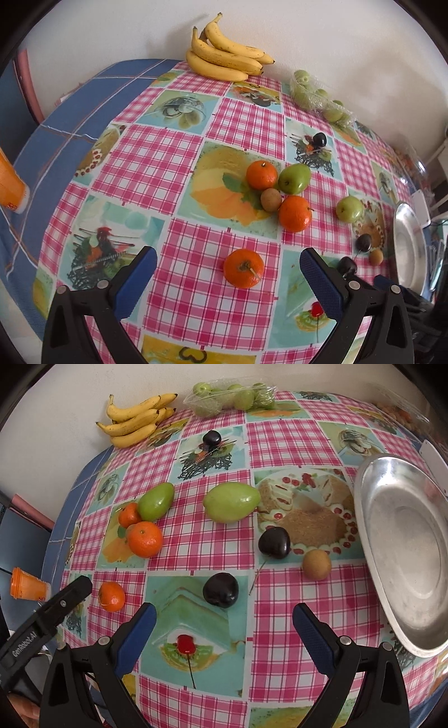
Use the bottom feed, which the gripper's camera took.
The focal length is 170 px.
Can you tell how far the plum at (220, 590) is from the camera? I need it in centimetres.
13.5 cm.
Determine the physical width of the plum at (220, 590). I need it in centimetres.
2.9 cm.
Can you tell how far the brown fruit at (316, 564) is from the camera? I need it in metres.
0.119 m.
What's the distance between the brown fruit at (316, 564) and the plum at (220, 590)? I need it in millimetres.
79 mm.
